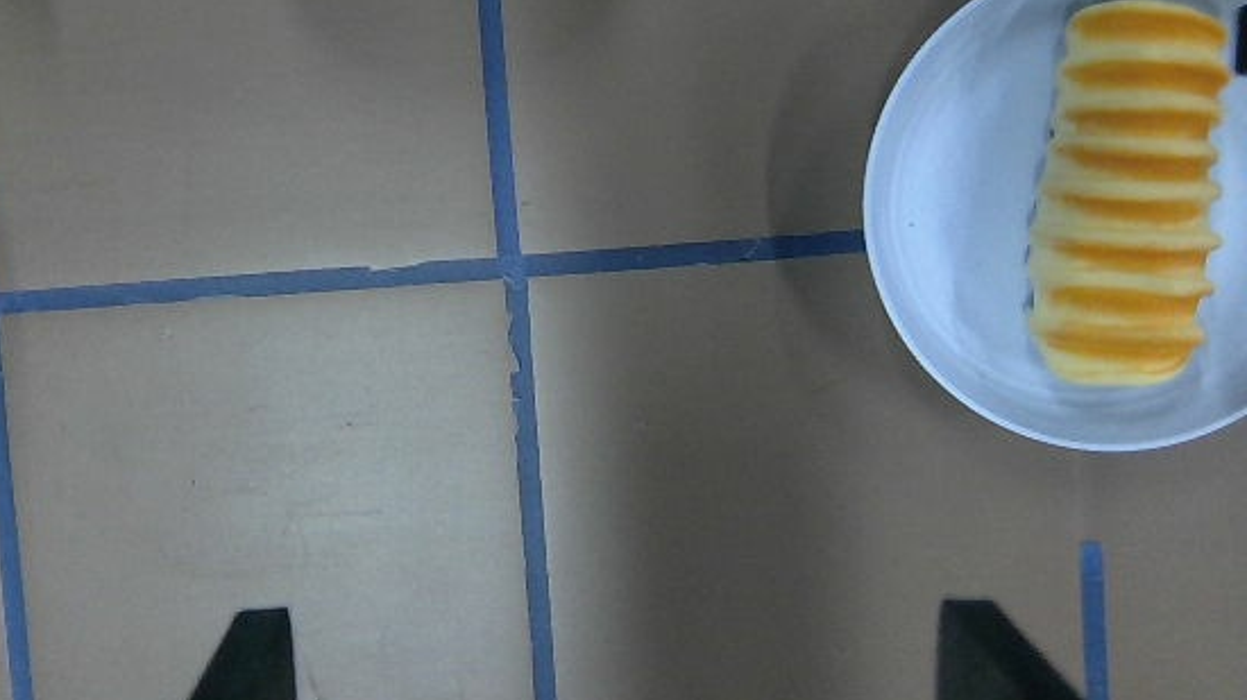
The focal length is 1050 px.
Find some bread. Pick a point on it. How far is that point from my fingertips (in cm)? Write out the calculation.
Where the fingertips would meet: pixel (609, 625), depth ≈ 16.0 cm
Bread: pixel (1123, 238), depth ≈ 40.0 cm
Forward = object depth - fingertip depth = 40.0 - 16.0 = 24.0 cm
Right of the fingertips ≈ 21.4 cm
Down from the fingertips ≈ -6.1 cm
Total distance = √(forward² + right² + down²) = √(24.0² + 21.4² + (-6.1)²) = 32.7 cm
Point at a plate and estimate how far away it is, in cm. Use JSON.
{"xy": [957, 152], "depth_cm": 44.5}
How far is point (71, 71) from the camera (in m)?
0.466
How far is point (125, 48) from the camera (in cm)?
46.4
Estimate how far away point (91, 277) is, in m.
0.471
